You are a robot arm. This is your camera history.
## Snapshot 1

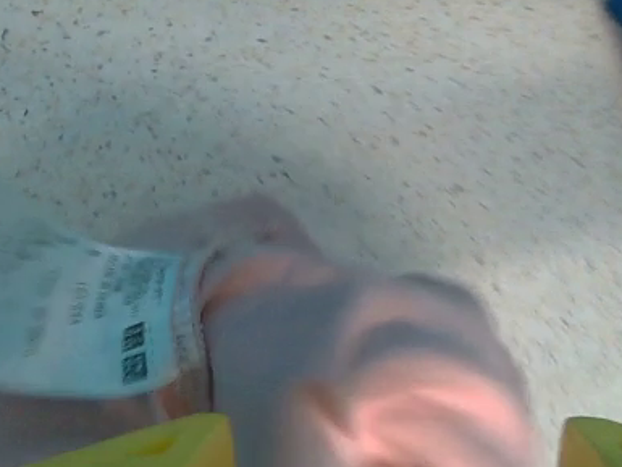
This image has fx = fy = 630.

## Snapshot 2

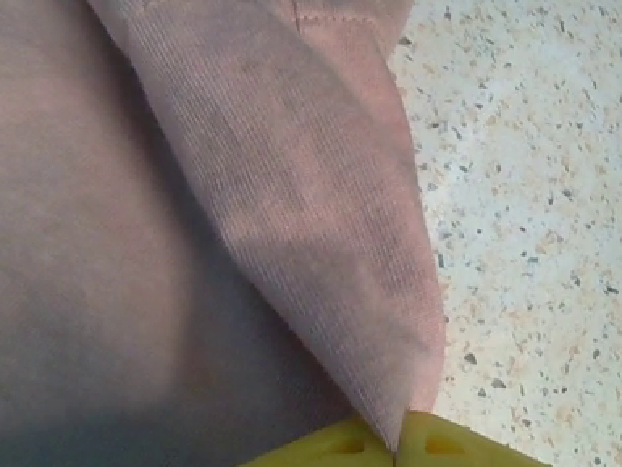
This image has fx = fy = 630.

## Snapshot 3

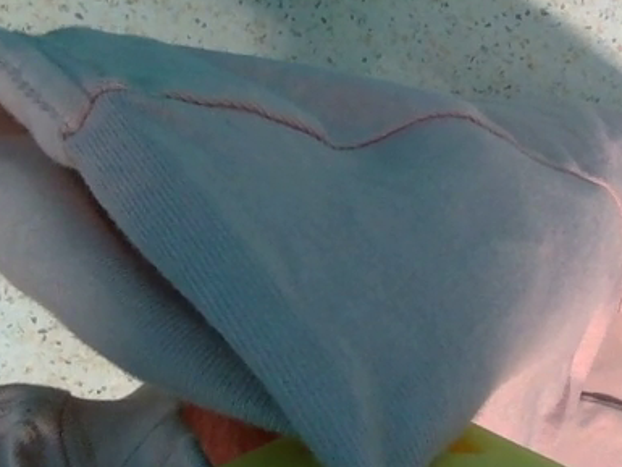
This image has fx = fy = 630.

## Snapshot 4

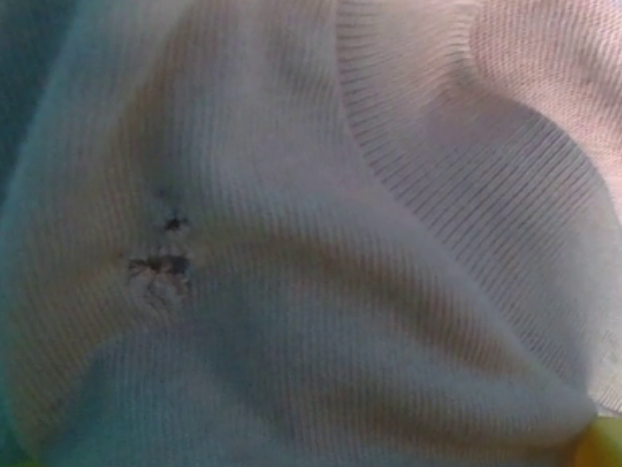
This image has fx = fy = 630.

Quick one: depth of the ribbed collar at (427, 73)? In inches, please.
Roughly 3.6 in from the viewpoint.
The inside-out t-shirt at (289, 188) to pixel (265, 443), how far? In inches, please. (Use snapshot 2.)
~1.9 in
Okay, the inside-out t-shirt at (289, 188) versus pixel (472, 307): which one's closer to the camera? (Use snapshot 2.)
Pretty sure it's the inside-out t-shirt at (289, 188).
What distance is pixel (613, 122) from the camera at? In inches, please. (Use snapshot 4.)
I'd say 4.0 in.
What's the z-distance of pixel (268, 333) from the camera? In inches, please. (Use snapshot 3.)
Its depth is about 2.8 in.
